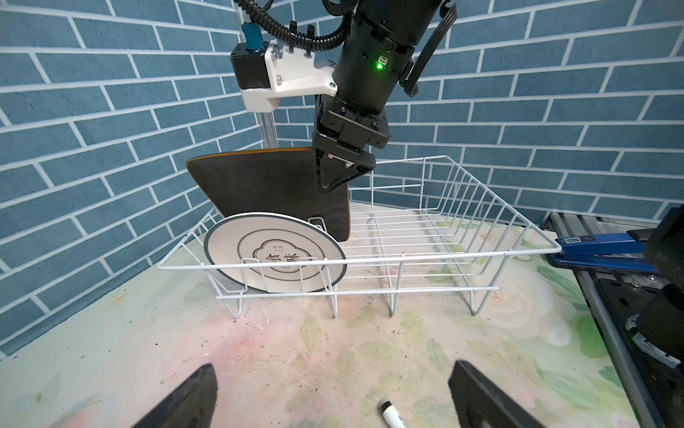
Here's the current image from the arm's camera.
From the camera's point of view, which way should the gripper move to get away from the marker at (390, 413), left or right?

left

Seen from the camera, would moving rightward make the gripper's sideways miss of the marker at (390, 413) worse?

no

